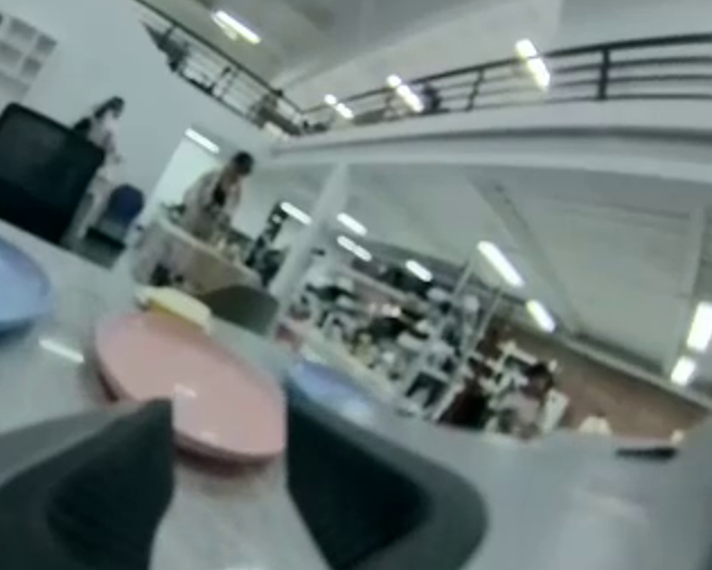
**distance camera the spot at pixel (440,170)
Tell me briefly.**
The spot at pixel (440,170) sits 3126 millimeters from the camera.

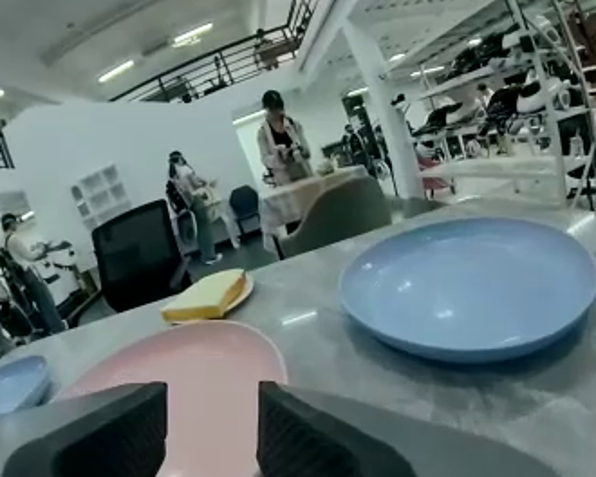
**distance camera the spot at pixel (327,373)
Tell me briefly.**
The spot at pixel (327,373) sits 223 millimeters from the camera.

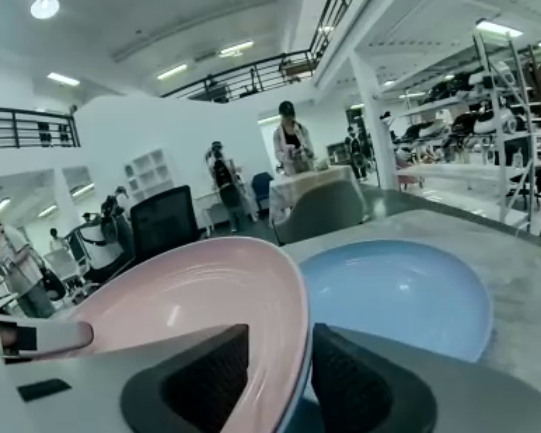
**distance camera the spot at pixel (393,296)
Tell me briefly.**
The spot at pixel (393,296) sits 229 millimeters from the camera.

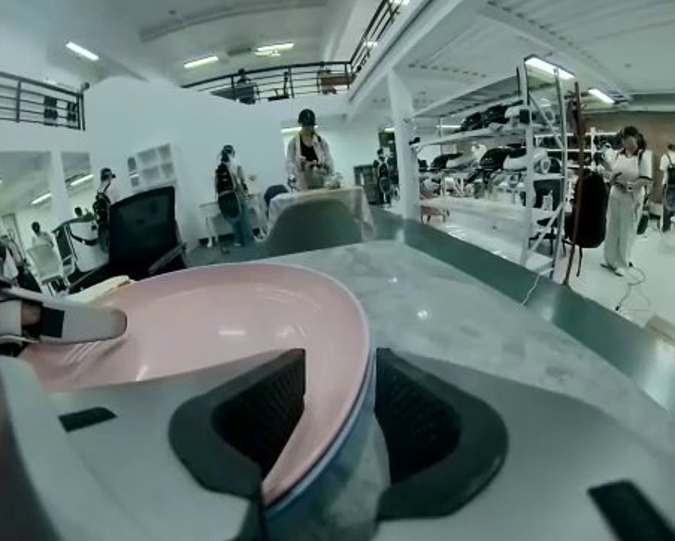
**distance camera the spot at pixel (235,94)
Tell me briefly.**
The spot at pixel (235,94) sits 3874 millimeters from the camera.

